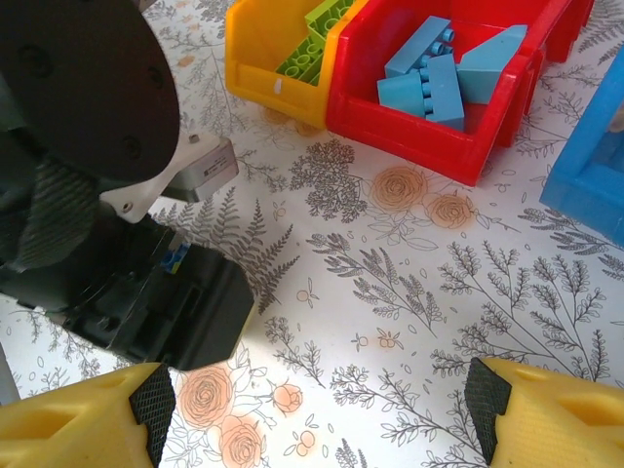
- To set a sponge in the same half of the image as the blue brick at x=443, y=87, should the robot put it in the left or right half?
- right
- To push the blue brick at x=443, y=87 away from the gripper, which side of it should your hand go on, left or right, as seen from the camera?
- left
